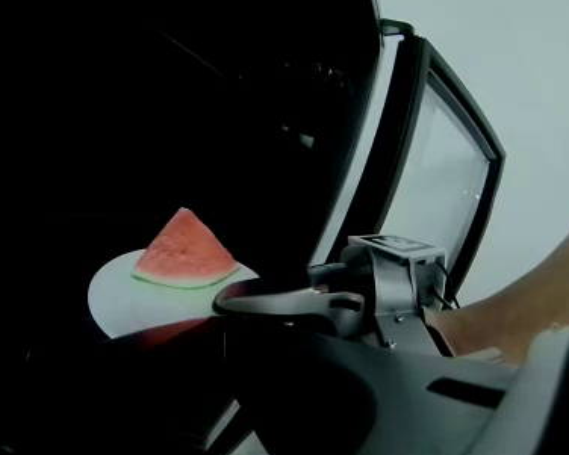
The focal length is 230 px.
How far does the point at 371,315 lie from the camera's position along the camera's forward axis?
15.3 cm

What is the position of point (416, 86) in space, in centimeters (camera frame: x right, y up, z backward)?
(17.6, 16.9, -25.1)

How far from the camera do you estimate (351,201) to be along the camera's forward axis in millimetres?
299

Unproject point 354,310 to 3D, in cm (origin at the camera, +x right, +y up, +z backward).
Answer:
(4.9, -5.6, -15.6)

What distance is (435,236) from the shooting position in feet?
1.657

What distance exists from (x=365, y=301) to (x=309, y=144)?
221mm

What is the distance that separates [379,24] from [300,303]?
1.036 ft

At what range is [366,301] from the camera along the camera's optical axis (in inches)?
6.23

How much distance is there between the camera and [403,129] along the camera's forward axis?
0.860 feet

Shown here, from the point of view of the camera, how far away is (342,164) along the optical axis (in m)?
0.293

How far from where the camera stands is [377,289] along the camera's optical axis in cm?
15.1

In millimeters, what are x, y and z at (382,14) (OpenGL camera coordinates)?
(152, 280, -236)

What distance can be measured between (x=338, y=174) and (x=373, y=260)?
6.33 inches

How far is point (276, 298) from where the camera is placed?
0.156 metres

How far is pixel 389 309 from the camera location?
15.0 cm
